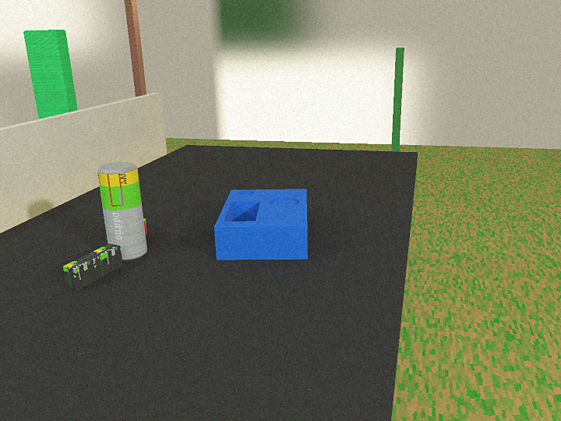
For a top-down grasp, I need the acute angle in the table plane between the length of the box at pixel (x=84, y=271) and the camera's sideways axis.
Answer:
about 64°
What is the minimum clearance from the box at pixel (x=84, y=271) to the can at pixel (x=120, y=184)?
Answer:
about 0.2 inches
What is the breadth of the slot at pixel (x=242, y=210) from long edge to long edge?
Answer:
about 1.8 inches
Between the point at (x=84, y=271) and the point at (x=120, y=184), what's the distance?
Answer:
about 4.9 inches
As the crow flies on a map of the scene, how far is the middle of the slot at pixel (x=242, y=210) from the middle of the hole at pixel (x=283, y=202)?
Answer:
about 2.8 inches
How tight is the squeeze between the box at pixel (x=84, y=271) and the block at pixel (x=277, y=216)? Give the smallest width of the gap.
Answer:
about 5.1 inches
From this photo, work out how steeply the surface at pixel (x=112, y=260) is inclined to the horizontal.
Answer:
about 90°
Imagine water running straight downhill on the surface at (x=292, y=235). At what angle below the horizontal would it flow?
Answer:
about 90°
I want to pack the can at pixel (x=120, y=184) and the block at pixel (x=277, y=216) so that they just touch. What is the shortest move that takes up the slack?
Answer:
about 4.2 inches
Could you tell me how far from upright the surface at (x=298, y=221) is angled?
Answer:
about 90°
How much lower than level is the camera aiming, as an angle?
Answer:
about 19°
